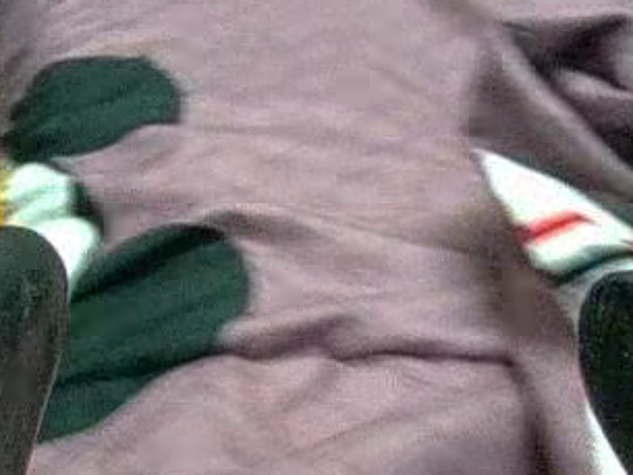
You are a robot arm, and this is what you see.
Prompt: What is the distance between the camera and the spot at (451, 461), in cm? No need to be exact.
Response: around 23 cm

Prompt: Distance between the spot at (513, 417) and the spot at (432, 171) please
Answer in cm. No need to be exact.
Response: around 15 cm

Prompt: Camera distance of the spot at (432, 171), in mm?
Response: around 368 mm

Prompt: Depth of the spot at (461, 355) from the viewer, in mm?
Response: around 265 mm

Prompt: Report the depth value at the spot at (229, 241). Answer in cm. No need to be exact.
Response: around 31 cm

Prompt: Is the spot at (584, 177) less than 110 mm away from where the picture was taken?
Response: nope

